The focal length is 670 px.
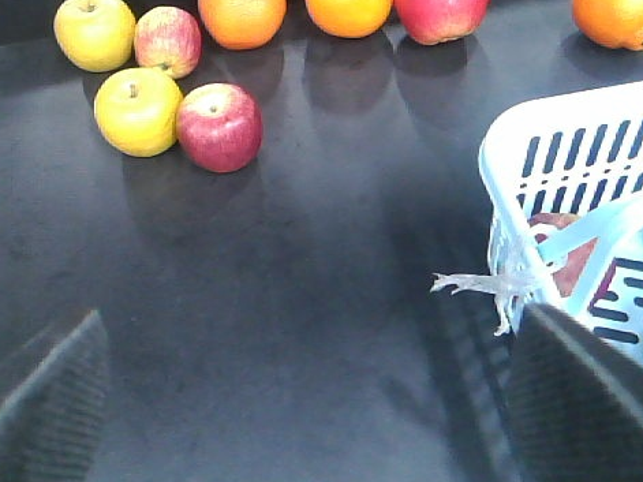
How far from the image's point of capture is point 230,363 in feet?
1.721

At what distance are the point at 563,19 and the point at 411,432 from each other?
478 millimetres

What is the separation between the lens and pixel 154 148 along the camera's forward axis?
2.019 ft

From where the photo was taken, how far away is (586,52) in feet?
2.265

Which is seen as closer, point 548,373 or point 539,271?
point 548,373

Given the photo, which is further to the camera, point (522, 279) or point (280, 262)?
point (280, 262)

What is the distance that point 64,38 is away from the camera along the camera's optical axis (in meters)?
0.663

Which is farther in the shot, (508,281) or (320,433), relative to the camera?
(320,433)

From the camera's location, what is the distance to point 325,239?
22.89 inches

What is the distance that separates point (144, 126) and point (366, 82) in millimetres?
230

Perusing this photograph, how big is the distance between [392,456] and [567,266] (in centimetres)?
17.7

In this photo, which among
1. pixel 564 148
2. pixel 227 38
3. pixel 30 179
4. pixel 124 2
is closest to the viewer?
pixel 564 148

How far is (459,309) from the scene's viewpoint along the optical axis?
54.2cm

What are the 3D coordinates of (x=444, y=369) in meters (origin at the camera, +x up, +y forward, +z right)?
(-0.095, 0.517, 0.091)

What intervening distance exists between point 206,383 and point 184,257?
0.114m

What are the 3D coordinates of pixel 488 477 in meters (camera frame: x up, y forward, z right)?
(-0.158, 0.476, 0.112)

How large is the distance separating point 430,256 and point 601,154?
0.154 meters

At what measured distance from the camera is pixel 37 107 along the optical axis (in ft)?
2.248

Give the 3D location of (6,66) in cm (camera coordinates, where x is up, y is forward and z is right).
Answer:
(19.0, 72.2, -34.3)

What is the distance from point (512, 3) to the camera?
2.430ft

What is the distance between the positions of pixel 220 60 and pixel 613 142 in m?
0.400

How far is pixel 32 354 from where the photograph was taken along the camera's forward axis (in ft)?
0.332

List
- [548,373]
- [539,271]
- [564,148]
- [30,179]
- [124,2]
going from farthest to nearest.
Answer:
[124,2] > [30,179] > [564,148] > [539,271] > [548,373]
